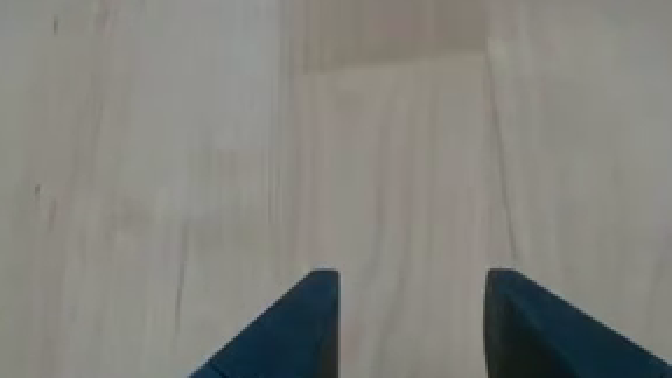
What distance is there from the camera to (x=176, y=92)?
17.8cm

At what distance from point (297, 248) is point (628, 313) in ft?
0.211

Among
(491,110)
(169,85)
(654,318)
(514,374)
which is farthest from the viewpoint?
(169,85)

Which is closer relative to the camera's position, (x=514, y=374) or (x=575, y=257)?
(x=514, y=374)

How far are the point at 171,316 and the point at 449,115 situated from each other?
0.071 m

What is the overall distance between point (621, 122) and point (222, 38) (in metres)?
0.093

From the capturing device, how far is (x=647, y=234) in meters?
0.142

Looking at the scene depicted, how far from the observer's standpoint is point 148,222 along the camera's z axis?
16.5 cm

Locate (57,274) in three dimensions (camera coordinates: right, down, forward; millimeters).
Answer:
(-60, 18, 164)

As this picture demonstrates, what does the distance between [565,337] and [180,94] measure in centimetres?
12.0

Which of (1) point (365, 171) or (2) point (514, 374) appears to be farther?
(1) point (365, 171)

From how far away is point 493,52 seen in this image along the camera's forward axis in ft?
0.542

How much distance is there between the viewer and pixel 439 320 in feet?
0.469

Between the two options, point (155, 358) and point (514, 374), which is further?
point (155, 358)

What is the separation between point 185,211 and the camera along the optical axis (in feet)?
0.539

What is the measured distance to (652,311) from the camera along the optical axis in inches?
5.35

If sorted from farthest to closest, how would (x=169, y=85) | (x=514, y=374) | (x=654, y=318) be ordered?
(x=169, y=85), (x=654, y=318), (x=514, y=374)

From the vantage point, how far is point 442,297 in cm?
14.5

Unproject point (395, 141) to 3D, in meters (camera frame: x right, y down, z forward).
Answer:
(0.013, -0.010, 0.161)

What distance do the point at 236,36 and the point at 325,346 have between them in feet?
0.376

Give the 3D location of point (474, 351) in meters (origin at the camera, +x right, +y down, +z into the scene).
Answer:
(0.025, 0.030, 0.139)

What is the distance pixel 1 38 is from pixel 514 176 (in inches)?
5.41

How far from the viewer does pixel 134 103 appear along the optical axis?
180 millimetres
